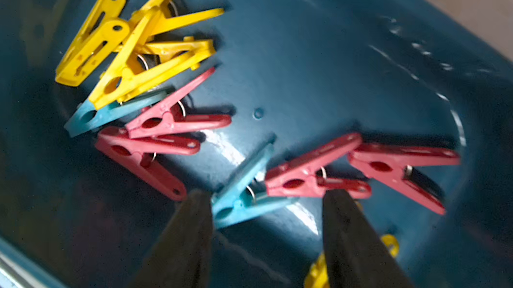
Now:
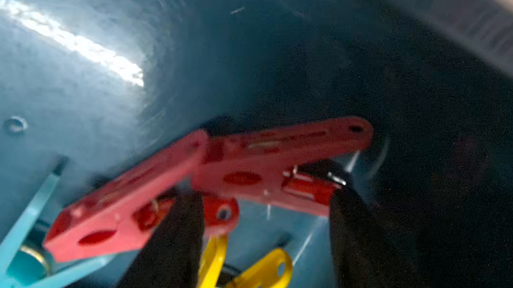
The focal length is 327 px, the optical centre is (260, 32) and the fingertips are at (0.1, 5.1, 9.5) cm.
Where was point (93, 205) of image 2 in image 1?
[292, 165]
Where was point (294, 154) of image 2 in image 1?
[411, 159]
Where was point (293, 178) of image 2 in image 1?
[408, 174]
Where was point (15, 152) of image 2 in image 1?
[254, 127]
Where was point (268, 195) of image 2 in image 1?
[394, 182]
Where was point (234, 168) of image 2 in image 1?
[376, 158]
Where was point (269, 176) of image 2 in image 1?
[396, 169]
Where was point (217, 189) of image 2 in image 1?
[364, 170]
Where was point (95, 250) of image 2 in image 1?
[292, 192]
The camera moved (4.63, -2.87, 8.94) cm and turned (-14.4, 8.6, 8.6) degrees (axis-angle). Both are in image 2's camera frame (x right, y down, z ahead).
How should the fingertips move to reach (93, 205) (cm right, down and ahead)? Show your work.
In image 1: (292, 165)
Lens distortion: small
With the camera's turn undone = (292, 165) rotated by (14.4, -8.6, -8.6) degrees = (255, 74)
Disparity in x = 255 - 93 = 162 px
Pixels from centre = 255 - 260 = -5 px
Depth = (focal length * move right - pixels from centre * move ahead) / disparity = (327 * 4.63 - (-5) * 8.94) / 162 = (1514.01 - (-44.7)) / 162 = 1558.71 / 162 = 9.6 cm
Right of the camera ~ -4.9 cm
Down from the camera ~ 4.7 cm
From the fingertips = (right, down, depth) - fingertips = (-4.9, 4.7, 9.6) - (0.1, 5.1, 9.5) = (-5.0, -0.4, 0.1) cm
If I closed now, would that point be between the fingertips? maybe
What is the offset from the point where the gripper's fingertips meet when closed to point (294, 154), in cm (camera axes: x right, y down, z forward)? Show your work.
In image 1: (411, 159)
Lens distortion: small
With the camera's turn undone = (411, 159) rotated by (14.4, -8.6, -8.6) degrees = (358, 49)
Disparity in y = 49 - 154 = -105 px
Pixels from centre = 49 - 32 = 17 px
Depth = (focal length * move down - pixels from centre * move ahead) / disparity = (327 * (-2.87) - 17 * 8.94) / (-105) = (-938.49 - 151.98) / (-105) = -1090.47 / (-105) = 10.4 cm
Right of the camera ~ 1.1 cm
Down from the camera ~ 3.6 cm
From the fingertips = (right, down, depth) - fingertips = (1.1, 3.6, 10.4) - (0.1, 5.1, 9.5) = (1.0, -1.5, 0.9) cm
If I closed now, would that point be between the fingertips? maybe
